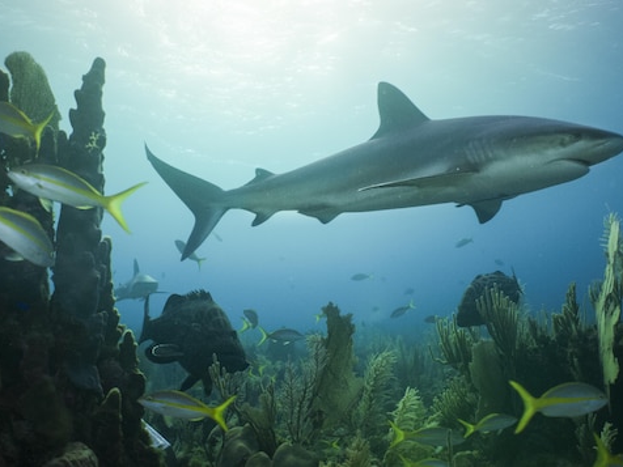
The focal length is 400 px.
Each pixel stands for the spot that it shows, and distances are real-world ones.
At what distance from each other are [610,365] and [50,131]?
691cm

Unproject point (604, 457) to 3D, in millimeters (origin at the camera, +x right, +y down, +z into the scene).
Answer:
(2293, 1751, 2942)

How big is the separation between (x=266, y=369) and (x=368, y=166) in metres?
11.0

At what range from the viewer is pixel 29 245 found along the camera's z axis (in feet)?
9.94

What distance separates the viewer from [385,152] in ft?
15.4

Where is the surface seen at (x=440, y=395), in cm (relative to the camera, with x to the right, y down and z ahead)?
(230, 287, 689)

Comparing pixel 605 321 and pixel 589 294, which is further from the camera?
pixel 589 294

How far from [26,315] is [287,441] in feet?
9.19

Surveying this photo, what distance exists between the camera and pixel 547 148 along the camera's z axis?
126 inches

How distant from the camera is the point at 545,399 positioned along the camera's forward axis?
339 cm

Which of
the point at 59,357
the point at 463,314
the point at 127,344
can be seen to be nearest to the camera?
the point at 59,357

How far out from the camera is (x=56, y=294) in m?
4.07

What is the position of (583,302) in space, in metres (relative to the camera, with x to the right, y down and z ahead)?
(4.97, 1.26, 6.89)

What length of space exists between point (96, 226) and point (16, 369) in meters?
1.62

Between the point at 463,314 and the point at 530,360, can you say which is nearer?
the point at 530,360

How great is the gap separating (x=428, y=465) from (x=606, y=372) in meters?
2.50

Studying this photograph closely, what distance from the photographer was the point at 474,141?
3.75 metres

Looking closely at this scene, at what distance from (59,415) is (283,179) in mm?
3433

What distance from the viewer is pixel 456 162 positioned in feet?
12.5

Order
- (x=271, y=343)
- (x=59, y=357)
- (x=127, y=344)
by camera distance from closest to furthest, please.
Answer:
1. (x=59, y=357)
2. (x=127, y=344)
3. (x=271, y=343)

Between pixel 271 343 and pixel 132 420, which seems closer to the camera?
pixel 132 420

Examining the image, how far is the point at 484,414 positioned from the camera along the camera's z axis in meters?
5.33

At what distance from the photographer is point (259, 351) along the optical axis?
64.6 ft
